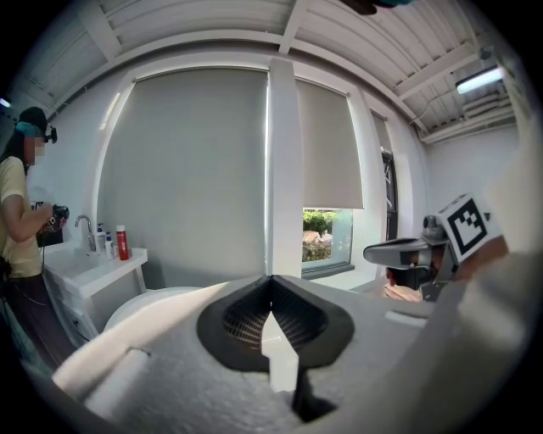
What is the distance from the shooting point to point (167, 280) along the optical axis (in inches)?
29.05

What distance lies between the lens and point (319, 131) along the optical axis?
1.027m

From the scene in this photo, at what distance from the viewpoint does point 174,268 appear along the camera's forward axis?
2.497 ft

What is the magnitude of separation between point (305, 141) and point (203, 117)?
0.868m

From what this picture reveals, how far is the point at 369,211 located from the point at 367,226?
6.07 inches

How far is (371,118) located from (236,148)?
4.768 feet

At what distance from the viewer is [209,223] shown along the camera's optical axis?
32.74 inches

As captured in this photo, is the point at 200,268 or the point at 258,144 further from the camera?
the point at 258,144

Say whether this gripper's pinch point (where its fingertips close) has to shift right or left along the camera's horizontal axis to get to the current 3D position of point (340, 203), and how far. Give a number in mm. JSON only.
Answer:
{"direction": "right", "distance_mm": 609}

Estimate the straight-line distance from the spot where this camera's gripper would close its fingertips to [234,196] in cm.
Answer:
83.0

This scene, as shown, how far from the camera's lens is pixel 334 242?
1.314 m

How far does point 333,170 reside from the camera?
3.475 ft

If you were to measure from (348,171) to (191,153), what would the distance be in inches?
53.53

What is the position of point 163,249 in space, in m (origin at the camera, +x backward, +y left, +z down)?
(-0.744, 0.780, 0.253)

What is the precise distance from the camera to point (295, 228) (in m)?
0.811

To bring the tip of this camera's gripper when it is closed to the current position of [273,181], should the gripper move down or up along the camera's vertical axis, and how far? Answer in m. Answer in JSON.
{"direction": "up", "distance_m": 0.256}

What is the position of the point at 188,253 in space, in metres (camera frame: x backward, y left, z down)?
(-0.792, 0.585, 0.278)

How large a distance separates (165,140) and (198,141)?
28.4cm

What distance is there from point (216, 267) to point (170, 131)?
1109 mm

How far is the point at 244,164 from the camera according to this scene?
2.919ft

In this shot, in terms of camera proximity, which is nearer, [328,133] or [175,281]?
[175,281]

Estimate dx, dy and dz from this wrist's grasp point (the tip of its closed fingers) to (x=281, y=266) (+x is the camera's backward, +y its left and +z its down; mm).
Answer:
(-679, -51, 282)

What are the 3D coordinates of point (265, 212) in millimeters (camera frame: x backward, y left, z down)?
(-911, 44, -15)

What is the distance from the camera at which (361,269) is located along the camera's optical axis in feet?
3.791

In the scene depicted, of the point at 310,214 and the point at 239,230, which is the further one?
the point at 310,214
